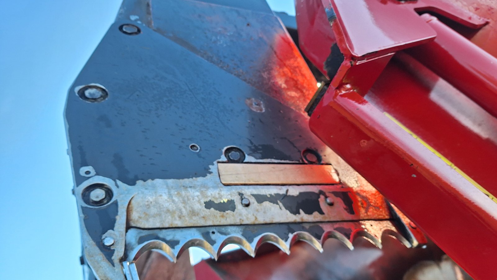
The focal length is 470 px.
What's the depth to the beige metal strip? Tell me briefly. In this image, the depth of the beige metal strip is roughly 0.542 m.
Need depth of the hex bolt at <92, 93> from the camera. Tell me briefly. The distance between the lens and the hex bolt at <92, 93> is 0.531 m.
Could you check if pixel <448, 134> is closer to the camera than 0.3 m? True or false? False.
